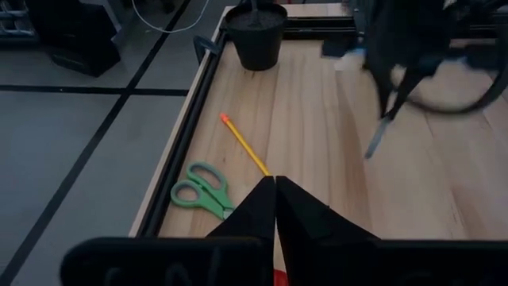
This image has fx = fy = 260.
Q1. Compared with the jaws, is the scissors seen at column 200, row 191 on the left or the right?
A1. Easy: left.

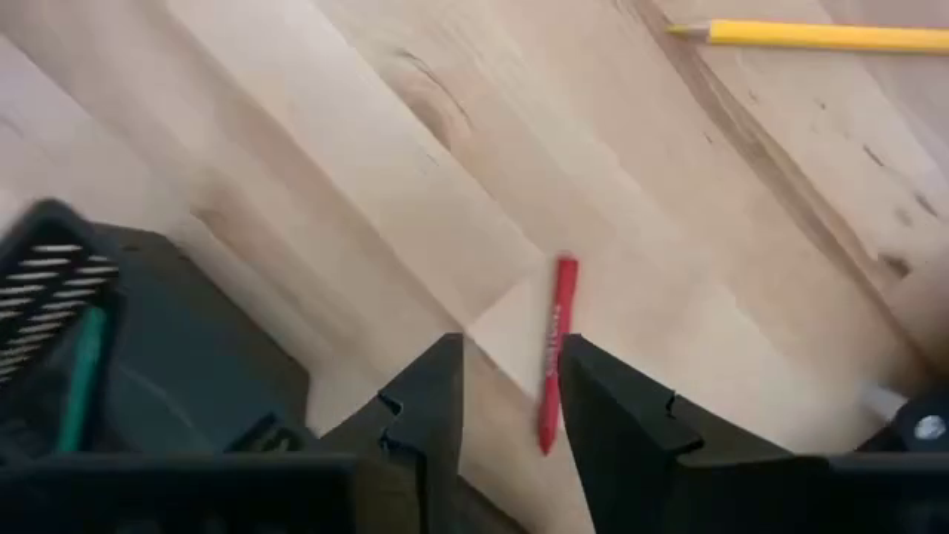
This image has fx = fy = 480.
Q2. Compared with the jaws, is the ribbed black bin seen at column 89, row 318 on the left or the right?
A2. Easy: left.

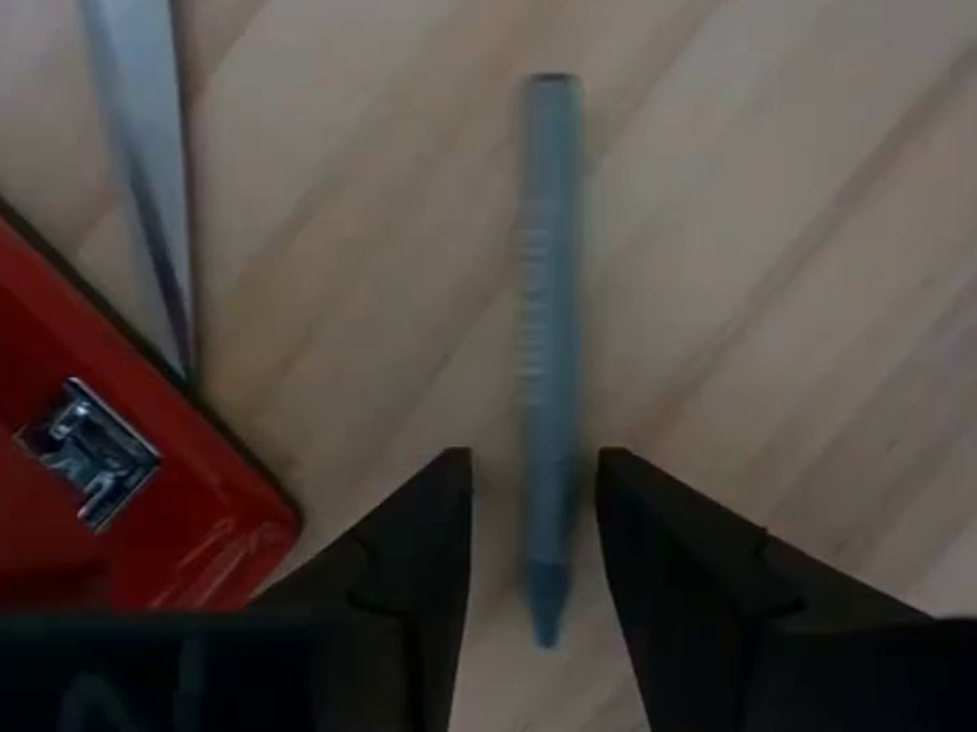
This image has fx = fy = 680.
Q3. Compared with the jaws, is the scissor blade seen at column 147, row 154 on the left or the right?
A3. Easy: left.

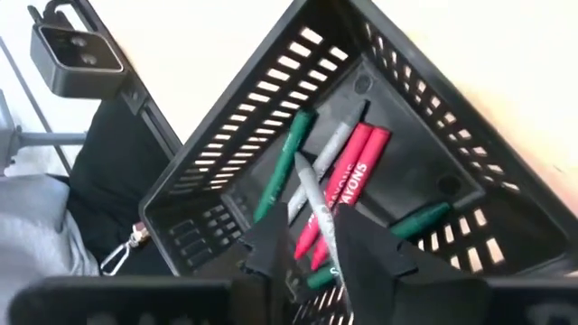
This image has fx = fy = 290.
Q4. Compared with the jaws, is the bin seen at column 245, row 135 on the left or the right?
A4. Easy: left.

